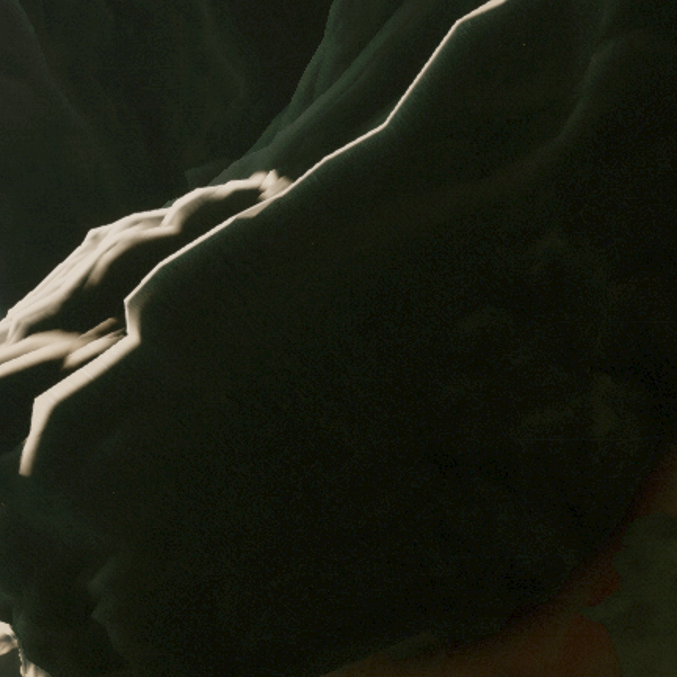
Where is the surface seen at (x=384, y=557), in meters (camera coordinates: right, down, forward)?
(0.61, 2.89, 6.28)

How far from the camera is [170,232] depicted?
805 centimetres

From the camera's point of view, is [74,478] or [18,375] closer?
[74,478]

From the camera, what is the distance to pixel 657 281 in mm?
8252

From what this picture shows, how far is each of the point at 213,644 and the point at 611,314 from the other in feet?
25.5

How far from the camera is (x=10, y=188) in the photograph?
21.6 m

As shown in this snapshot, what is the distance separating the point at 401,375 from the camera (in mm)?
5932

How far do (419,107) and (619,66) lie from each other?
2824 mm

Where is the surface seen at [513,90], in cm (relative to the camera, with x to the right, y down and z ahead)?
(160, -224, 502)

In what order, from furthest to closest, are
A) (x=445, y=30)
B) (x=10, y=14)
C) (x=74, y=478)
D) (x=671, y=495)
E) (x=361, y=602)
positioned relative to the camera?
(x=10, y=14), (x=445, y=30), (x=671, y=495), (x=361, y=602), (x=74, y=478)

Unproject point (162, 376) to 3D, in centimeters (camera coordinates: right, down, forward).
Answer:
(-205, 47, 574)

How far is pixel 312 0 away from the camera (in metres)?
18.4

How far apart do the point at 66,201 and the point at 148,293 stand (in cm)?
2109

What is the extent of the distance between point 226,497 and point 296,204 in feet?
10.7

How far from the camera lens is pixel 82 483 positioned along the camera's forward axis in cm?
536

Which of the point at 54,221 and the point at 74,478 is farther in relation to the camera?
the point at 54,221

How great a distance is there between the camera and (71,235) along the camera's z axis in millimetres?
22831

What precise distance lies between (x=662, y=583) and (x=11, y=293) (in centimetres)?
2518

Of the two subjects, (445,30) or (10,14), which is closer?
(445,30)

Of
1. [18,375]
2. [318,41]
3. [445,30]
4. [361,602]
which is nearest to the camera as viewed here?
[361,602]

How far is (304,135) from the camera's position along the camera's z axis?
29.8 ft

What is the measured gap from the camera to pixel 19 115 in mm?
21892

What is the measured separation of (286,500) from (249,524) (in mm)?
499
